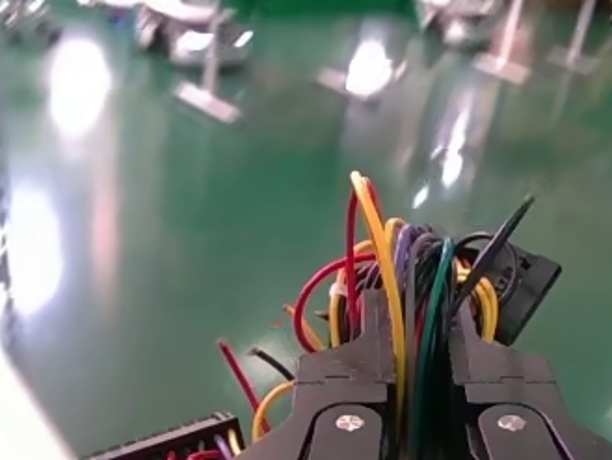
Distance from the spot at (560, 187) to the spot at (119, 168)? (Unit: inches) approximately 68.8 in
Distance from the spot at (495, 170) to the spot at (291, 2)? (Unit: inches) approximately 44.9 in
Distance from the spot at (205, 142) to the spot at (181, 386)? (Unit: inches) approximately 61.9 in
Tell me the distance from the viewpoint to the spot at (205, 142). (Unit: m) approximately 3.359 m
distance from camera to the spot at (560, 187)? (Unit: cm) approximately 332.0 cm
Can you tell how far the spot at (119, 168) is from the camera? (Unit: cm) approximately 303.0 cm
